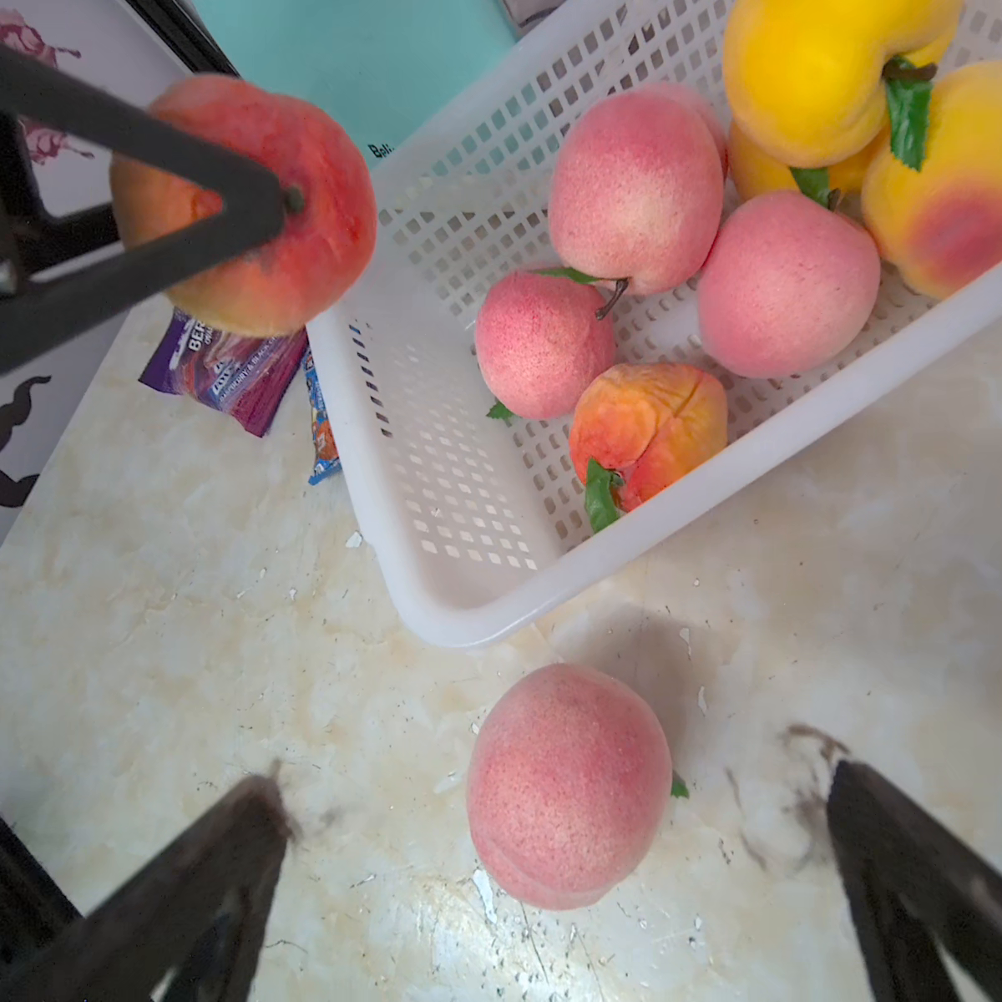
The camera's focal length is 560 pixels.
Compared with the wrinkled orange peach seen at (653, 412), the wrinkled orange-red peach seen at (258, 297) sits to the left in the photo.
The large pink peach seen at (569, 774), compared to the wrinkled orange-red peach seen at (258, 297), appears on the right side in the image.
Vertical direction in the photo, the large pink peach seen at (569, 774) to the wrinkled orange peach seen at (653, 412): up.
